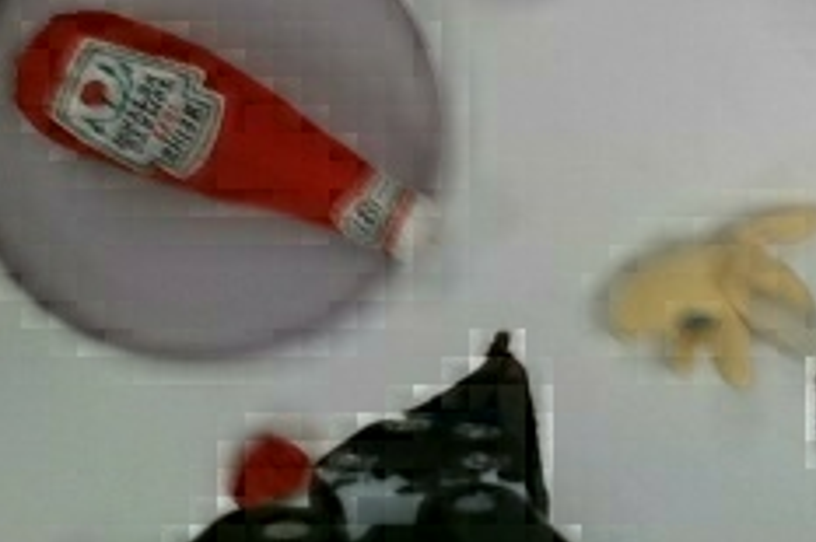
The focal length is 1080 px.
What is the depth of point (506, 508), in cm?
10.9
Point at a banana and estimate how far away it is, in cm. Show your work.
Position in the image: (716, 298)
Edge pixels: (705, 232), (752, 364)
Apparent span = √((752 - 705)² + (364 - 232)²) = 140 px
True span ≈ 7.7 cm
Depth = focal length · true span / apparent span = 1080 · 7.7 / 140 = 59.4 cm
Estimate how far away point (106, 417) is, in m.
0.59
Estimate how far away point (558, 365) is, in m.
0.59
